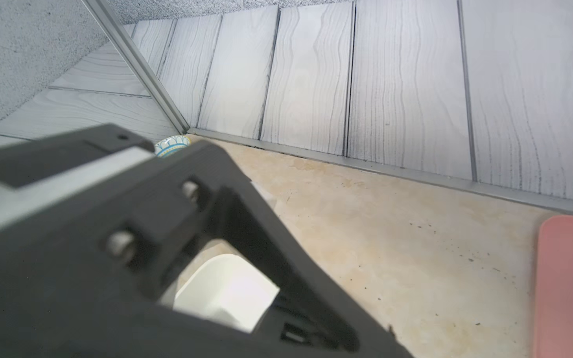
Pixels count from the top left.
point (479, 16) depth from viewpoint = 12.7 inches
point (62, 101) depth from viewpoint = 23.2 inches
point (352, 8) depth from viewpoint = 15.3 inches
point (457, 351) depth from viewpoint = 11.3 inches
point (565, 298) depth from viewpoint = 11.2 inches
